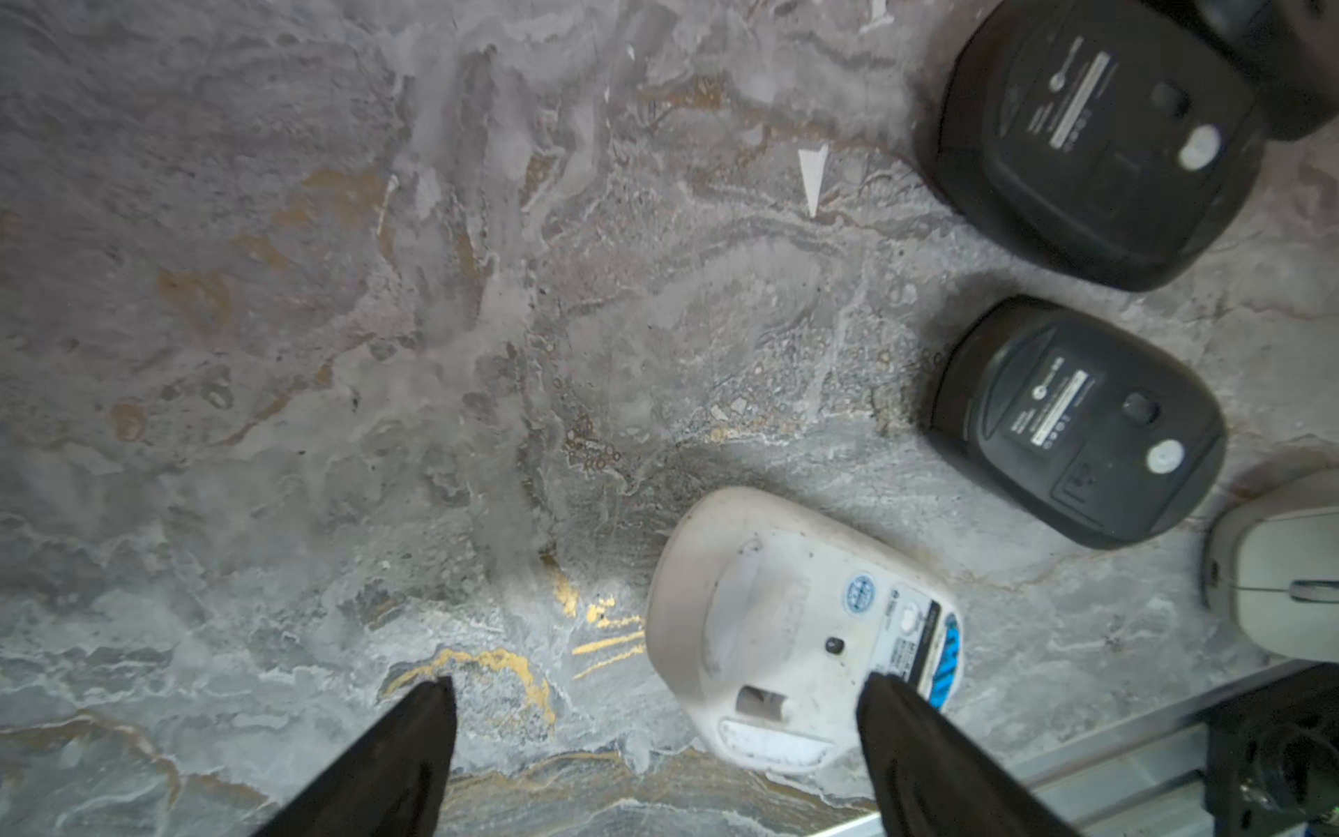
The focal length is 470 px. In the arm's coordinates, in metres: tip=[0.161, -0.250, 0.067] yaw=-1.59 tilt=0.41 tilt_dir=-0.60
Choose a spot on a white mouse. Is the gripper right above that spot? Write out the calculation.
White mouse: at (782, 630)
Spot straight below the gripper: (619, 578)
Offset right in the image ≈ 0.039 m
Offset up in the image ≈ -0.004 m
Image right, in the arm's axes = (cos(yaw), sin(yaw)) = (cos(-1.59), sin(-1.59)) = (-0.019, -1.000)
Image up, in the arm's axes = (-sin(yaw), cos(yaw)) = (1.000, -0.019)
Move = offset right × image right + offset up × image up = 0.039 × (-0.019, -1.000) + (-0.004) × (1.000, -0.019) = (-0.005, -0.039) m
Goal = tip + move = (0.161, -0.250) + (-0.005, -0.039) = (0.156, -0.289) m
Length of the move = √((-0.005)² + (-0.039)²) = 0.039 m
Lined up (within 0.02 m)? 0.039 ≥ 0.02, so no
